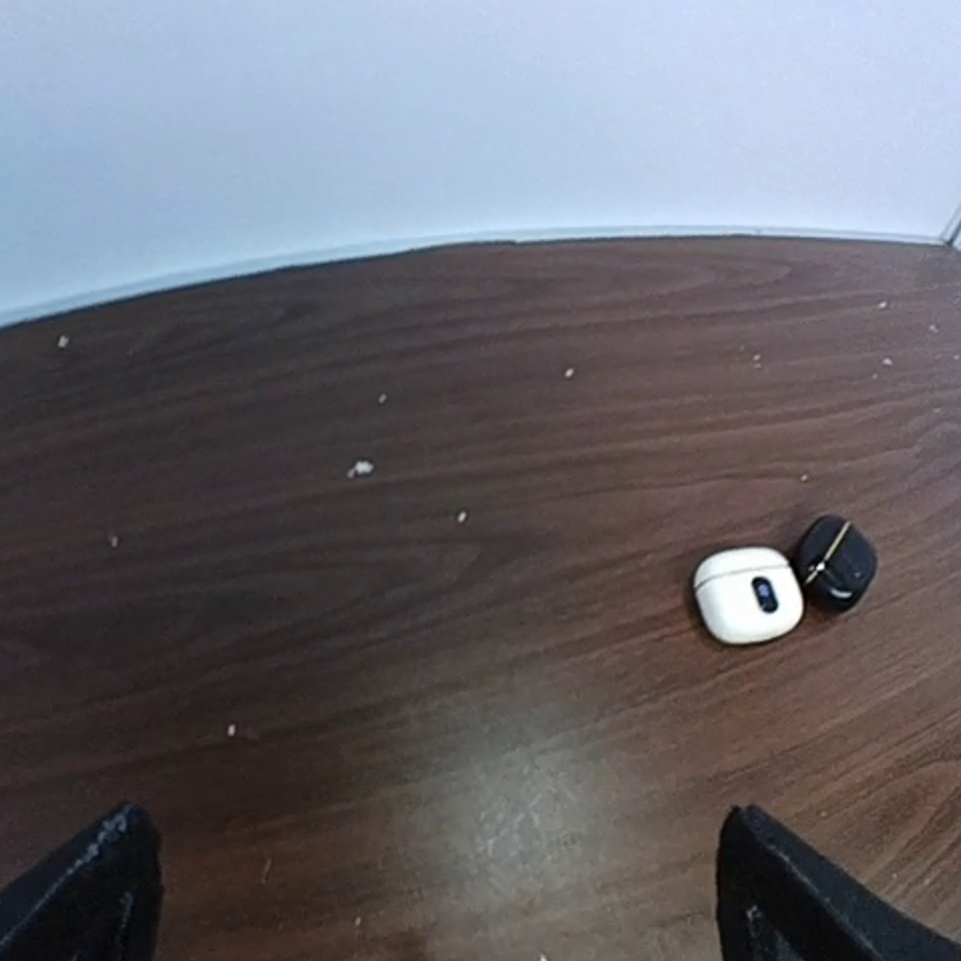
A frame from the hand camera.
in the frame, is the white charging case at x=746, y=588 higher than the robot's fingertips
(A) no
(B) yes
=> B
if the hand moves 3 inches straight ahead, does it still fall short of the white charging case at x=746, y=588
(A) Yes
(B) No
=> A
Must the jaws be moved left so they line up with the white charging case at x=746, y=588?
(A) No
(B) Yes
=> A
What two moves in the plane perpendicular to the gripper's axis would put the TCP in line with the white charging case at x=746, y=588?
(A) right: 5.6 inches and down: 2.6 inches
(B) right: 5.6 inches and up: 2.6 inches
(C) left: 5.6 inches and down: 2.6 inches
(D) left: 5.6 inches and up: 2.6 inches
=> A
